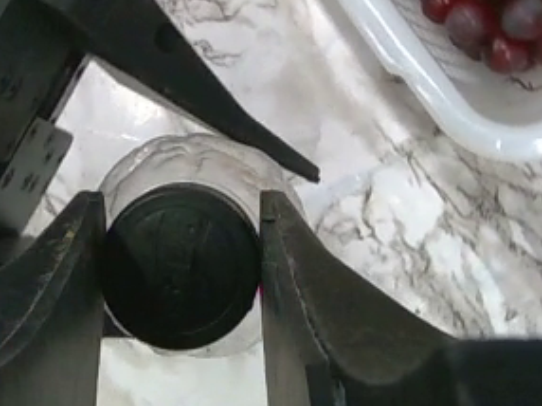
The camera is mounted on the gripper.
Prompt: To place the black cap near <179, 268> at the horizontal centre of the image, should we move it left or right?
Response: right

Prompt: Would a finger opening of 60 millimetres be wide enough for the black cap near <179, 268>? Return a boolean.
Response: true

